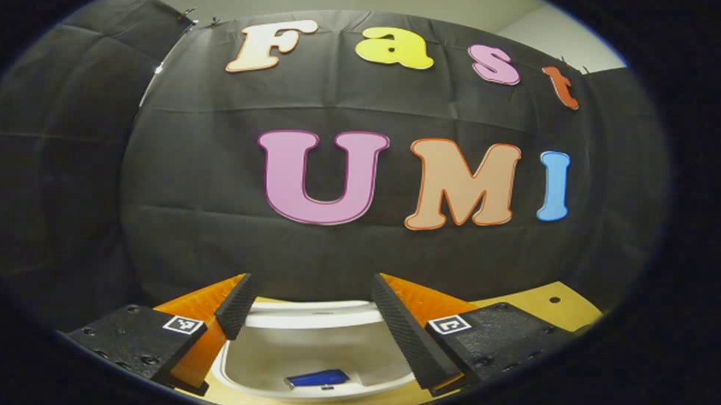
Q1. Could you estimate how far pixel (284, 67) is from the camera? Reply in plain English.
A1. In camera coordinates, pixel (284, 67) has a depth of 51.4 centimetres.

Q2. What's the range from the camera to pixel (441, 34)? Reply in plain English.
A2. Seen from the camera, pixel (441, 34) lies at a depth of 54.5 centimetres.

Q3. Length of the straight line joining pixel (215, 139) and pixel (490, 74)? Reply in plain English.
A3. The estimated distance from pixel (490, 74) to pixel (215, 139) is 85.9 centimetres.

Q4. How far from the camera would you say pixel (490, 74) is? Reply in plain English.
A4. The camera is separated from pixel (490, 74) by 54.8 centimetres.

